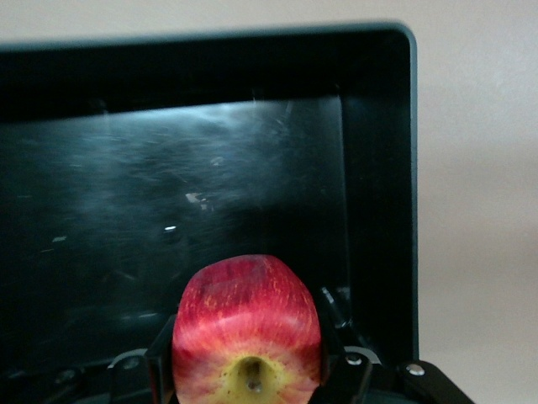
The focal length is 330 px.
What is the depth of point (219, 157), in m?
0.264
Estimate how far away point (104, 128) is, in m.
0.250
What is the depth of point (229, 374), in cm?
12.1
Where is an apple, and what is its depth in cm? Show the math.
Location: (247, 337)
Opposite edges: (174, 329), (319, 329)
Size in the image = 319 − 174 = 145 px
Physical size ≈ 5.6 cm
Depth = focal length × physical size / size in the image = 330 × 5.6 / 145 = 12.7 cm
